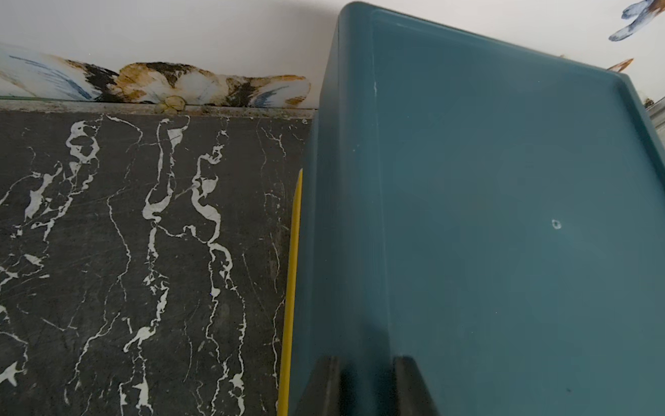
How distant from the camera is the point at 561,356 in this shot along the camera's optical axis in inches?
4.39

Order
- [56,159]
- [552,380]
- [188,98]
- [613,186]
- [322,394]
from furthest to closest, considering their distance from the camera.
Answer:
[188,98]
[56,159]
[613,186]
[552,380]
[322,394]

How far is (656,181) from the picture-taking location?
15.9cm

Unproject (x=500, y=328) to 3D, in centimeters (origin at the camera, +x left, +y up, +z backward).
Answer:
(-5.6, -3.7, -11.0)

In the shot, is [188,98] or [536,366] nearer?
[536,366]

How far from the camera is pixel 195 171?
34.4 centimetres

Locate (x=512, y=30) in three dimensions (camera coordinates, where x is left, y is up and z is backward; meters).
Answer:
(-0.203, 0.189, -0.352)

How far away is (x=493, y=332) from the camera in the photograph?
10.9 centimetres

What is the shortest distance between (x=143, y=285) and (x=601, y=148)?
1.096 ft

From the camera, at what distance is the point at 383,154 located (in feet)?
0.417

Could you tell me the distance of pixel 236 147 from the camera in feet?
1.189

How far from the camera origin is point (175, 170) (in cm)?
34.0

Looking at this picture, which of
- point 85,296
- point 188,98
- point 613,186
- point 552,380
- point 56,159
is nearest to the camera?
point 552,380

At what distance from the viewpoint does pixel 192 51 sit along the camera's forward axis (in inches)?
13.20

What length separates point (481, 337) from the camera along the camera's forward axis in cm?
10.7

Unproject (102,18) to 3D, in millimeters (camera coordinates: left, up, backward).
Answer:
(190, 149, -297)

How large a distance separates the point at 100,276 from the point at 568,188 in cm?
33.3

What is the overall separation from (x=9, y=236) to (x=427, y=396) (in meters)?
0.348

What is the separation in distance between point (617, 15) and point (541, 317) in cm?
43.9

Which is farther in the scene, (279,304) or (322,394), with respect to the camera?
(279,304)

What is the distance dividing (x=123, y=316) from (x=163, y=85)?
21.2 cm

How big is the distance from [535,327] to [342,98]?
0.342ft

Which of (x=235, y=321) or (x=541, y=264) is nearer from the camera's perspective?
(x=541, y=264)
